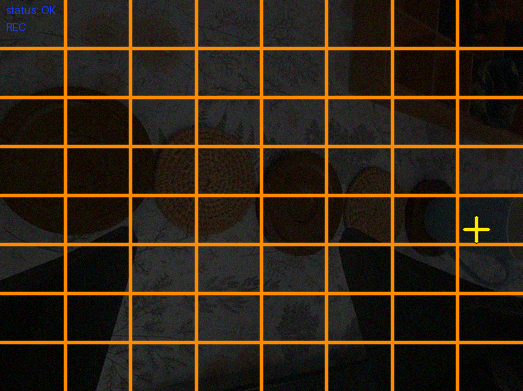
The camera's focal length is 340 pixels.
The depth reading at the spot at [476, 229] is 40.2 cm.
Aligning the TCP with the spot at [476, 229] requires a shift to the right.
